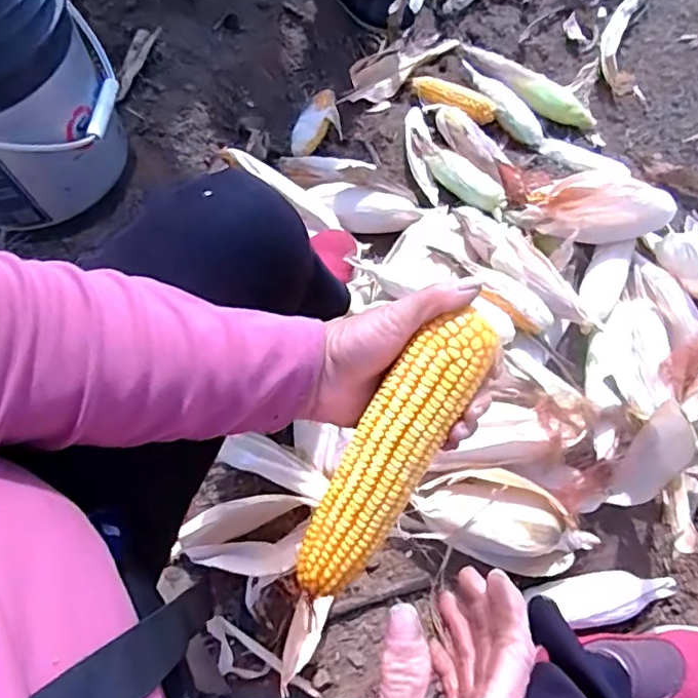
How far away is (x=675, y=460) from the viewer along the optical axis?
73.4 cm

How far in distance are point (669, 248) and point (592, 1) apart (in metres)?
0.661

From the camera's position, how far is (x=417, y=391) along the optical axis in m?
0.345

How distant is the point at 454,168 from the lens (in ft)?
3.007

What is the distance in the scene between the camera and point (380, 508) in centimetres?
35.8

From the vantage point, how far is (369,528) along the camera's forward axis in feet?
1.180

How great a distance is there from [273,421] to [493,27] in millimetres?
1125

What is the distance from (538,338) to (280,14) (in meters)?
0.842

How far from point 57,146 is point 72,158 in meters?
0.047

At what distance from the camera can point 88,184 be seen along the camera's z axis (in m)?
0.917

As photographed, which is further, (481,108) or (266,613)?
(481,108)

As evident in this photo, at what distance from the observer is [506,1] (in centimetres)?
119.0

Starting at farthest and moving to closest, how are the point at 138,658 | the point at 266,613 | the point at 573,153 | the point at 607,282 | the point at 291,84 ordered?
the point at 291,84, the point at 573,153, the point at 607,282, the point at 266,613, the point at 138,658

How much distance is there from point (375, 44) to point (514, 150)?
1.311ft

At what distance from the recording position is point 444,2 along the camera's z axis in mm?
1205

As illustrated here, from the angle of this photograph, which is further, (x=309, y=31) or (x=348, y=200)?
(x=309, y=31)

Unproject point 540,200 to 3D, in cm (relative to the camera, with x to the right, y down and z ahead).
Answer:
(29.0, -22.4, 86.2)

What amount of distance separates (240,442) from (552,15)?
1.065 metres

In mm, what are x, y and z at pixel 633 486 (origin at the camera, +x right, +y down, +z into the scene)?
(382, 183, 775)

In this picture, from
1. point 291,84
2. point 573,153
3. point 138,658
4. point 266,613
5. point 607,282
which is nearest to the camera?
point 138,658

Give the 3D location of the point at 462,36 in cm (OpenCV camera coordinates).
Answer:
(23.8, -65.4, 118.4)

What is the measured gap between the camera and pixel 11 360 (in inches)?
11.67
